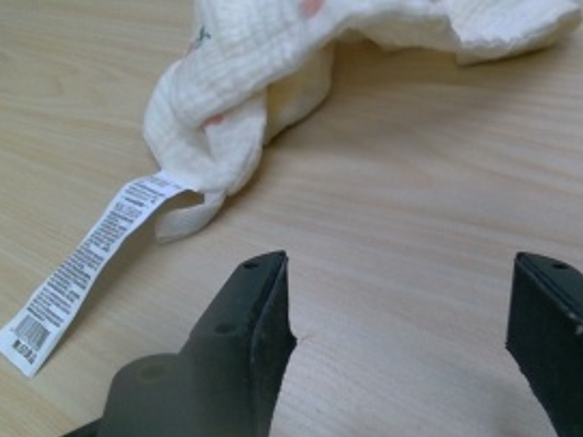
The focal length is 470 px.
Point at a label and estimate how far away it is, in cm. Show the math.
Pixel: (29, 339)
Opposite edges: (11, 359), (167, 178)
Span in pixels = √((167 - 11)² + (359 - 178)²) = 239 px
Actual span ≈ 8.6 cm
Depth = focal length · actual span / span in pixels = 470 · 8.6 / 239 = 16.9 cm
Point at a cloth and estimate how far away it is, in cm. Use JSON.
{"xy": [246, 85], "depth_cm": 19.0}
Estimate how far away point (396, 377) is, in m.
0.14
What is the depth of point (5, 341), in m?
0.17
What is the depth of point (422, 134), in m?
0.20
